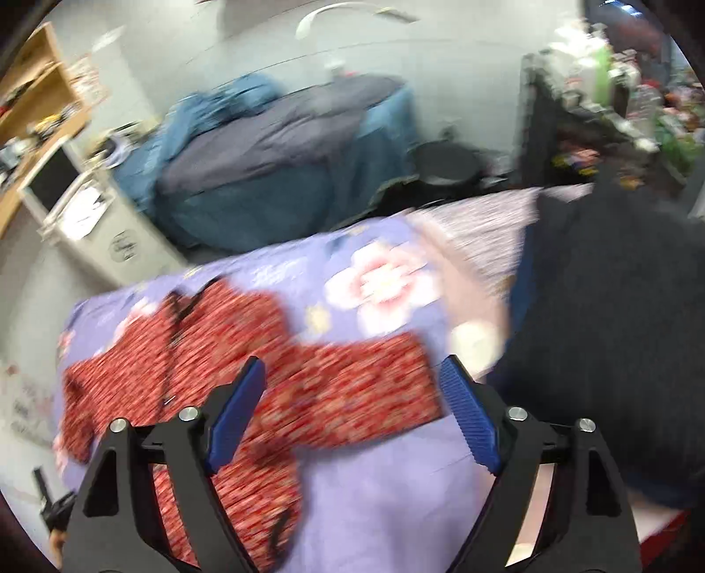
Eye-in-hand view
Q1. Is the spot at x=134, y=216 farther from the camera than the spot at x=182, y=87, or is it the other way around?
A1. the spot at x=182, y=87

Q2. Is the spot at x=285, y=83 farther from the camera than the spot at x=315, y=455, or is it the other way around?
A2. the spot at x=285, y=83

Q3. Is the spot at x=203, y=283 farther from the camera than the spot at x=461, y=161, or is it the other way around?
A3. the spot at x=461, y=161

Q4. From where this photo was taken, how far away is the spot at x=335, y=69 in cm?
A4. 97.6cm

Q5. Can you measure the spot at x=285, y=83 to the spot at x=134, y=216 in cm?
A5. 102.6cm

